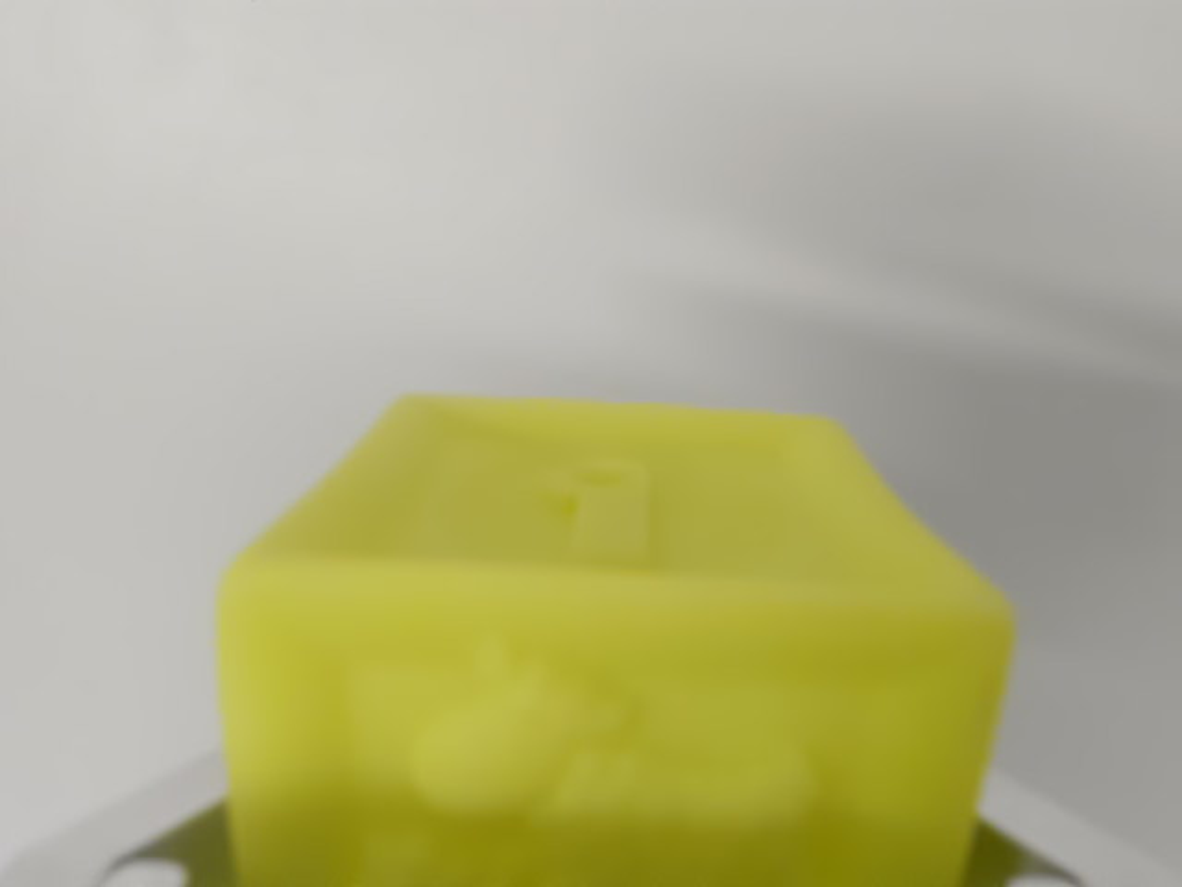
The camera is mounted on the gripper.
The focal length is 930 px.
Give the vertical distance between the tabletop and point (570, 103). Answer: about 0.000 m
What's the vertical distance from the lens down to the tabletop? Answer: about 0.262 m
